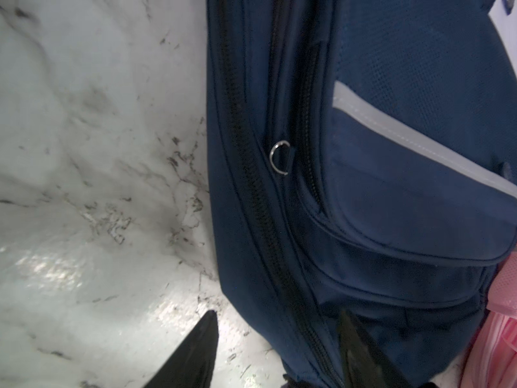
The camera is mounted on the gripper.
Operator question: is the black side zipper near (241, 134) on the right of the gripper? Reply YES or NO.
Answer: NO
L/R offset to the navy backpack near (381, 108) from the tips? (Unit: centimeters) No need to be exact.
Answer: 6 centimeters to the right
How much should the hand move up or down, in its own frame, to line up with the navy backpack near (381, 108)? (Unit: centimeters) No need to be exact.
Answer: 7 centimeters up
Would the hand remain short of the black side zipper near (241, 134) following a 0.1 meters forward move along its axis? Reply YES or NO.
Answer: NO
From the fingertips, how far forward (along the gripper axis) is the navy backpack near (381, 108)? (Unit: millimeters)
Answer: approx. 64 millimeters
